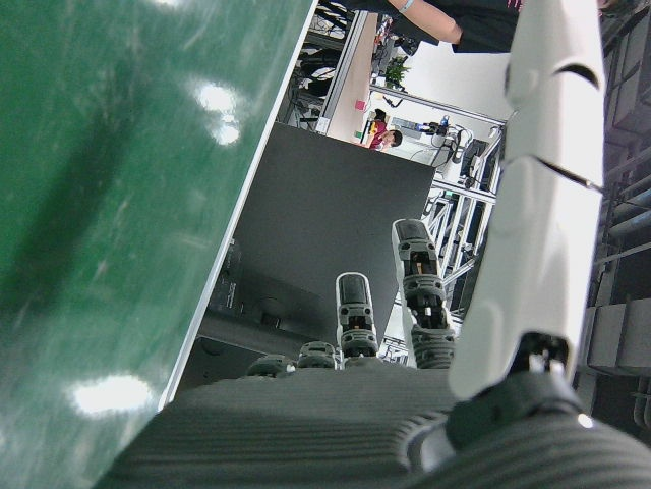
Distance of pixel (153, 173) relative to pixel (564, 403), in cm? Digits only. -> 13.3
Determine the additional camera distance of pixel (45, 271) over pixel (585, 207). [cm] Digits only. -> 4.0
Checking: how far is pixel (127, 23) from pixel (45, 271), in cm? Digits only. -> 6.2
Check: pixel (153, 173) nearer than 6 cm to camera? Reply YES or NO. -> NO
